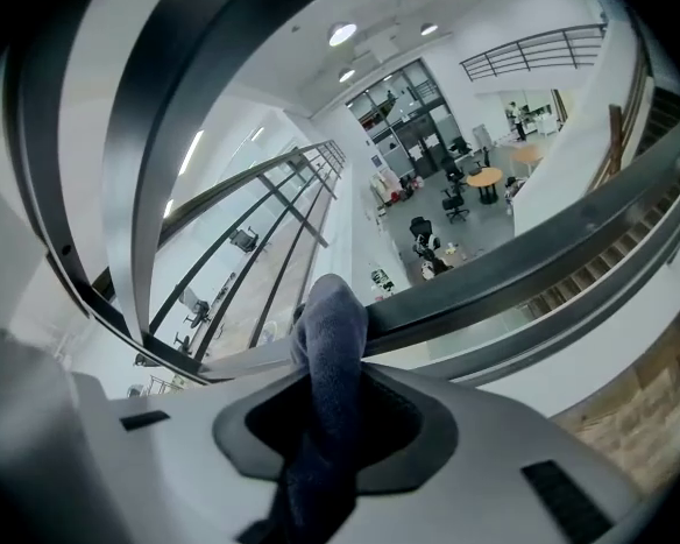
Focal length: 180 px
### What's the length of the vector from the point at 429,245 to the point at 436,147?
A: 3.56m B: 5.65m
B

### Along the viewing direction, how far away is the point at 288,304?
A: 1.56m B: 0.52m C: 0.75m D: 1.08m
D

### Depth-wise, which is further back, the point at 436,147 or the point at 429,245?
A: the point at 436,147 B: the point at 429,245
A

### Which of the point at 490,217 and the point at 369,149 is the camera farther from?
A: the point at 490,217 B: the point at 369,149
B

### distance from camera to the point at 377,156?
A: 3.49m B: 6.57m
B

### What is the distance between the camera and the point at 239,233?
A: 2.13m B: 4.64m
B

